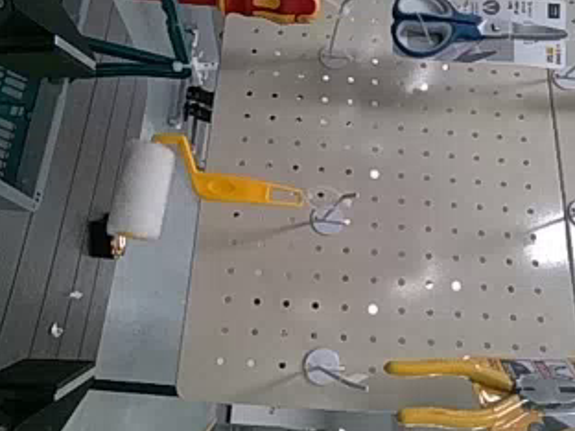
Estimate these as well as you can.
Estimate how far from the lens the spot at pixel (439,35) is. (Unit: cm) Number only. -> 39
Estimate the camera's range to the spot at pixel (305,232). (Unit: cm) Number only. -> 41
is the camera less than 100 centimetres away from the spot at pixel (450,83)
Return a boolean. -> True
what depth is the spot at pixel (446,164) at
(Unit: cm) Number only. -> 44
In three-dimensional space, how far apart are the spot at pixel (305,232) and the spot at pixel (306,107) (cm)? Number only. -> 15
